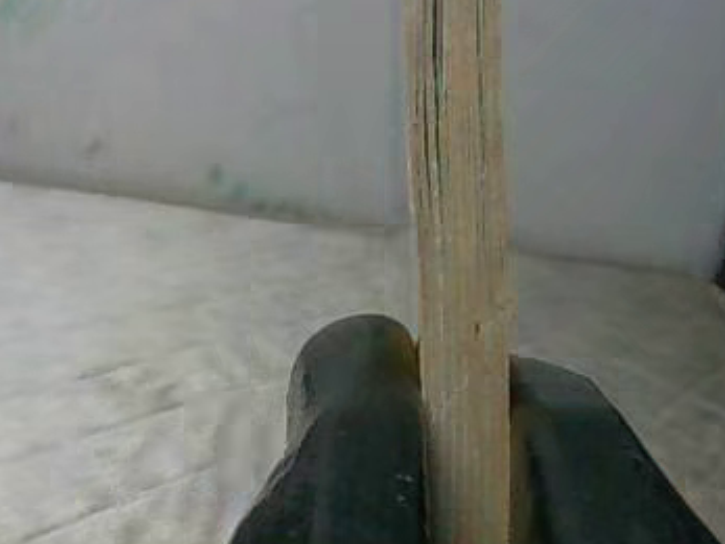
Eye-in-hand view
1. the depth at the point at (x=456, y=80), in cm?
Depth: 7.9 cm.
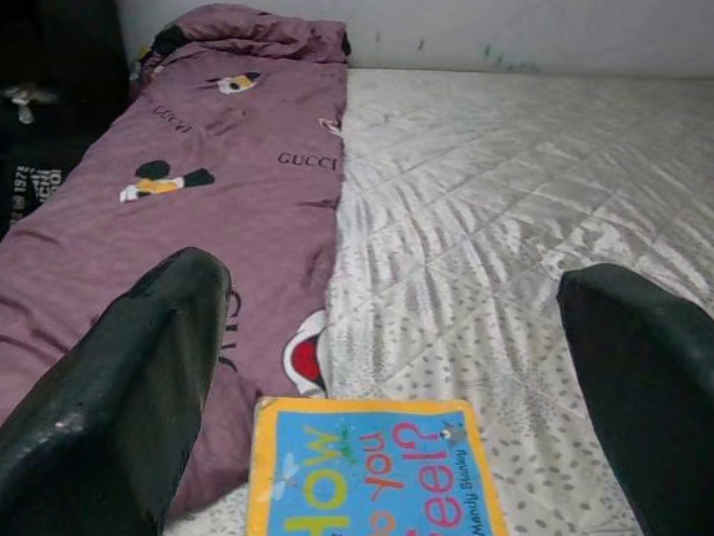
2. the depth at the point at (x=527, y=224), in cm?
Depth: 73.7 cm.
